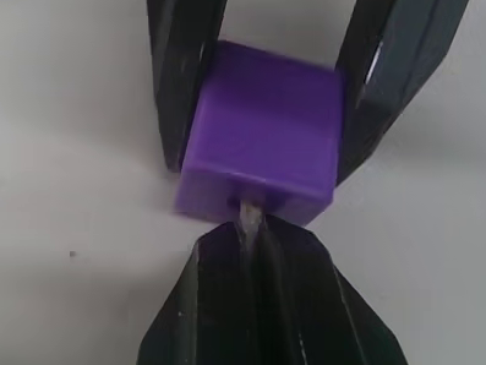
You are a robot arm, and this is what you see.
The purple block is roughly 1.1 inches across.
